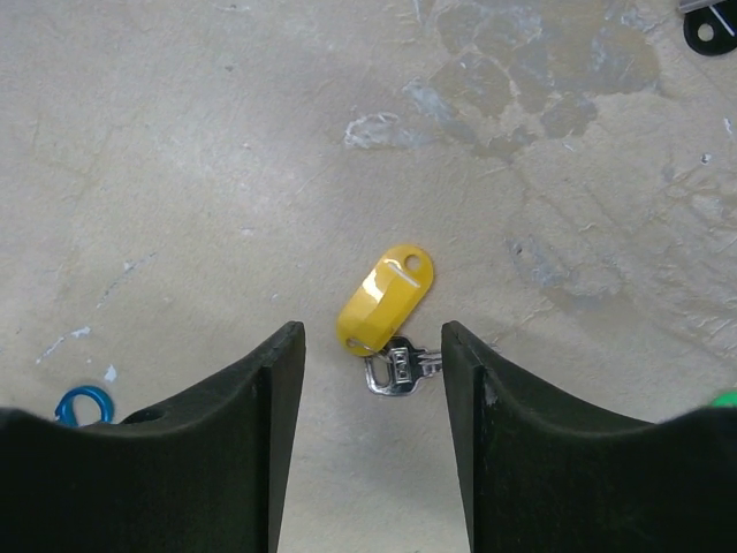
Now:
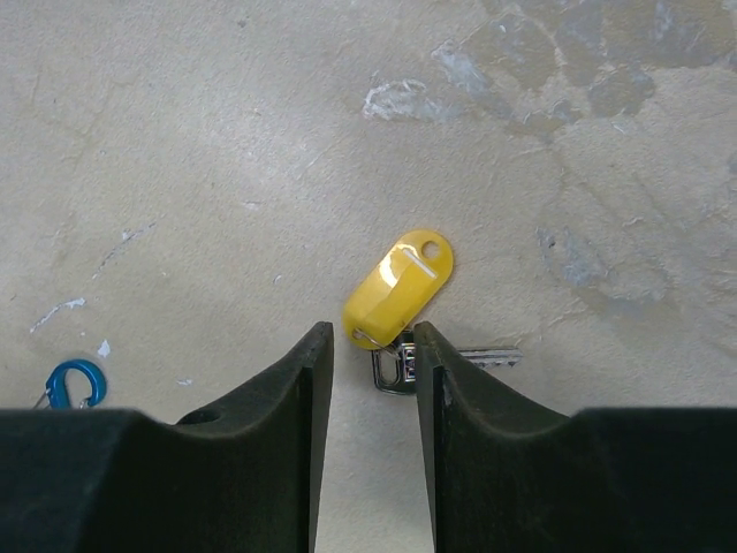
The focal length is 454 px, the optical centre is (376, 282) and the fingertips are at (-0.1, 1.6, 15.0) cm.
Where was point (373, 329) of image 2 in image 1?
[365, 337]
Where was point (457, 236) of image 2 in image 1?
[435, 249]
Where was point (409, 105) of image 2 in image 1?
[385, 135]
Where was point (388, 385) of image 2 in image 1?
[382, 387]
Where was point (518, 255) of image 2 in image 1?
[490, 262]
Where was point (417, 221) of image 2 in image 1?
[399, 237]
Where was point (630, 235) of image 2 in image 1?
[586, 239]
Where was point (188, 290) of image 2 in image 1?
[190, 313]
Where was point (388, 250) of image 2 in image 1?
[374, 265]
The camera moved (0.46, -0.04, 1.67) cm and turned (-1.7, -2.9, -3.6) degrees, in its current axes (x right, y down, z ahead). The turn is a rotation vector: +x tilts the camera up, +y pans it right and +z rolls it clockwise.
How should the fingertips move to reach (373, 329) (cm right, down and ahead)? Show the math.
In image 1: (365, 337)
Lens distortion: small
Without the rotation = (365, 337) rotated by (1.7, 2.9, 3.6) degrees = (385, 323)
Shift in x = 385 - 373 = 12 px
Pixels from centre = 385 - 376 = 9 px
Depth = (focal length · move right - pixels from centre · move ahead) / shift = (454 · 0.46 - 9 · 1.67) / 12 = (208.84 - 15.03) / 12 = 193.81 / 12 = 16.2 cm
Right of the camera = (x - centre x) · depth / focal length = (373 - 376) · 16.2 / 454 = -0.1 cm
Down from the camera = (y - centre y) · depth / focal length = (329 - 282) · 16.2 / 454 = 1.7 cm
Offset = (right, down, depth) - fingertips = (-0.1, 1.7, 16.2) - (-0.1, 1.6, 15.0) = (0.0, 0.1, 1.2) cm
Between the fingers? maybe
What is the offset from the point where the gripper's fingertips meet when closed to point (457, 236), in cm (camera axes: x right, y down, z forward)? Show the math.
In image 1: (435, 249)
Lens distortion: small
Without the rotation = (435, 249) rotated by (1.7, 2.9, 3.6) degrees = (461, 240)
Shift in x = 461 - 457 = 4 px, too small to triangulate
Depth by eye ≈ 15.8 cm
Right of the camera = (x - centre x) · depth / focal length = (457 - 376) · 15.8 / 454 = 2.8 cm
Down from the camera = (y - centre y) · depth / focal length = (236 - 282) · 15.8 / 454 = -1.6 cm
Offset = (right, down, depth) - fingertips = (2.8, -1.6, 15.8) - (-0.1, 1.6, 15.0) = (2.9, -3.2, 0.8) cm
Between the fingers? no
